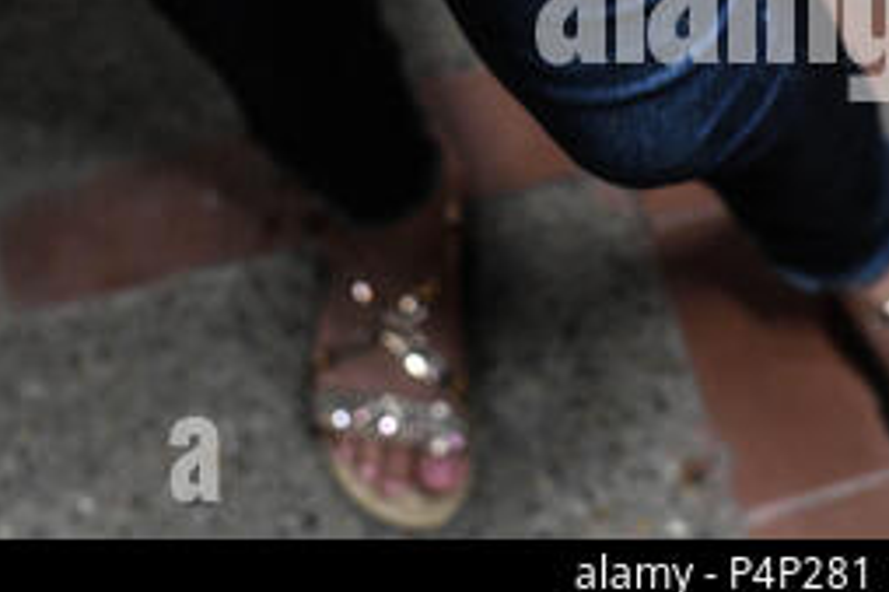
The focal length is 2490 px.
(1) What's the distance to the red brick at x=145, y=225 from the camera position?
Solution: Estimated at 1.40m.
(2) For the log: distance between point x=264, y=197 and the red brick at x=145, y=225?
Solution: roughly 0.07m
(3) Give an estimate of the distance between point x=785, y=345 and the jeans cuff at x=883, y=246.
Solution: Just about 0.12m.
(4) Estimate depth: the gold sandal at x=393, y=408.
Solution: Maybe 1.30m.
